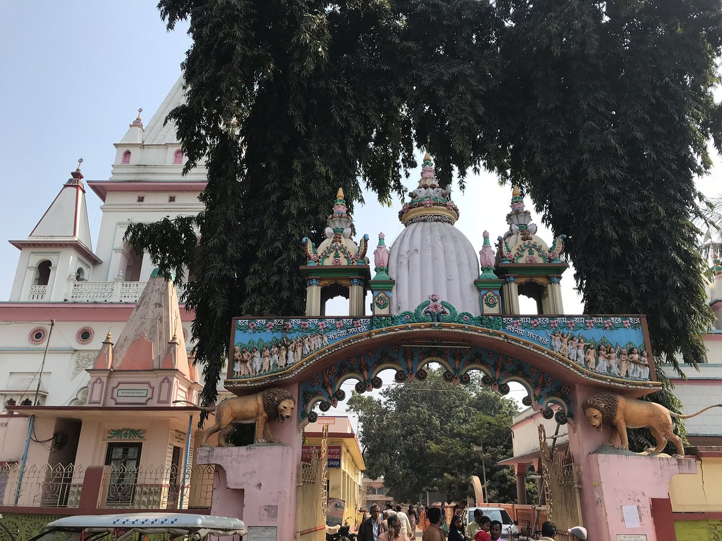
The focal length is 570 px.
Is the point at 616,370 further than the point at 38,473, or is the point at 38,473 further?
the point at 38,473

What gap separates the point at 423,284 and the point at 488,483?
79.0ft

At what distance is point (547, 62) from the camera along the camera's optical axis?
1352 cm

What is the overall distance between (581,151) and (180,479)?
40.5 feet

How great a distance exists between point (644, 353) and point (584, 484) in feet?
7.39

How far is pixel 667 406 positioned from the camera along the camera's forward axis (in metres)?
10.8

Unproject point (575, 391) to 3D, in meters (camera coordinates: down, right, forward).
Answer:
(1.96, 3.45, 9.23)

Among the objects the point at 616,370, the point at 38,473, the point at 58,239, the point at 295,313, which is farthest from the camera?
the point at 58,239

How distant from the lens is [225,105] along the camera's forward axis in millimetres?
11852

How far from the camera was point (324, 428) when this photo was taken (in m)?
10.6

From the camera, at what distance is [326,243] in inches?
415

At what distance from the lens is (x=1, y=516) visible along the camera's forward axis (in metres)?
10.1

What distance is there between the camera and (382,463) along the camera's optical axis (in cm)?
3738

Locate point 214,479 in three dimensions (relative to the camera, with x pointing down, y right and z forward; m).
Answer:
(3.29, -2.31, 9.02)

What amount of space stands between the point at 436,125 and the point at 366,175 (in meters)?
2.45

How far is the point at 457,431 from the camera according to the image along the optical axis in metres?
32.8

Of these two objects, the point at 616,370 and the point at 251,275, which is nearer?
the point at 616,370

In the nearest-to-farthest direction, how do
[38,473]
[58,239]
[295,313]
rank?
[295,313]
[38,473]
[58,239]

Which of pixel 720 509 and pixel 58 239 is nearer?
pixel 720 509

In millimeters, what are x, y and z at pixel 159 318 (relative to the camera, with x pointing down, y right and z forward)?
(1451, -6124, 17453)

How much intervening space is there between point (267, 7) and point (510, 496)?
27.3 m

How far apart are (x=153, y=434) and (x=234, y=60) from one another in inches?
383

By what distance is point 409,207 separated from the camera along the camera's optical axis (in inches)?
452
